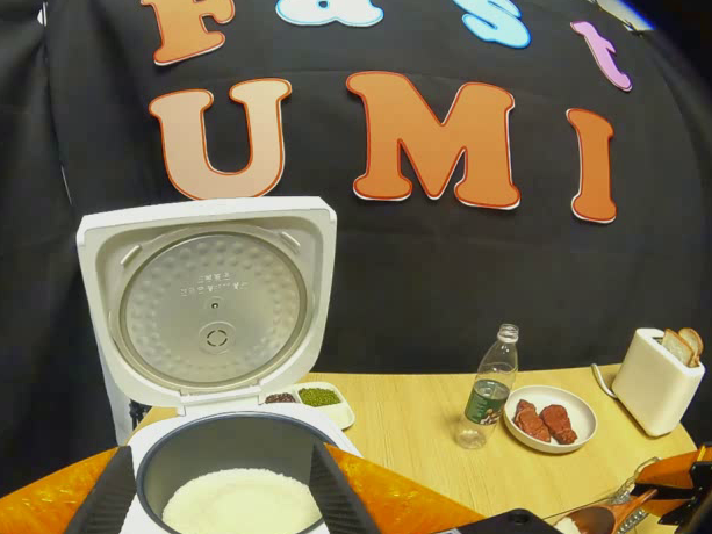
depth from camera for the point at (253, 115)
Answer in centimeters.
=> 71.0 centimetres.
I want to know how far the point at (425, 177) is from the camera. Answer in centimeters.
=> 70.7 centimetres.
distance camera the point at (62, 401)
Answer in centimeters.
=> 67.1 centimetres.
For the log: distance between the point at (425, 177) and the point at (180, 294)? Answer in centimeters.
=> 54.5 centimetres.
Quick one: depth of the point at (101, 509)? Answer in centimeters.
=> 7.1 centimetres.
Tell me how far into the scene the point at (180, 294) sits, measured from the camera. Answer in centimeters.
=> 32.0 centimetres.
does the point at (381, 244) exceed 140 centimetres in distance from the camera
Return a boolean.
=> False
Give me the depth of the point at (165, 66). Answer in centimeters.
=> 69.0 centimetres.
